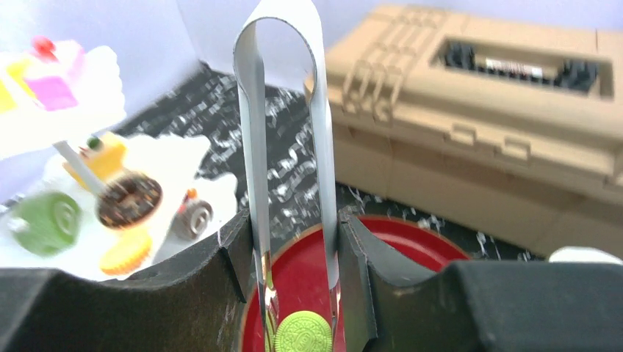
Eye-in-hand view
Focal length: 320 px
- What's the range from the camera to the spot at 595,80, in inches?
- Around 12.8 in.
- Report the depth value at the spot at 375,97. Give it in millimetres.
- Roughly 361 mm.
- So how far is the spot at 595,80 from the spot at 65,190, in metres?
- About 0.590 m.
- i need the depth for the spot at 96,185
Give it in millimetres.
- Roughly 337 mm.
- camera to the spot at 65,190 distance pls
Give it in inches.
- Close to 14.3 in.
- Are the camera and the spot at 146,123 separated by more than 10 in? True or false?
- True.
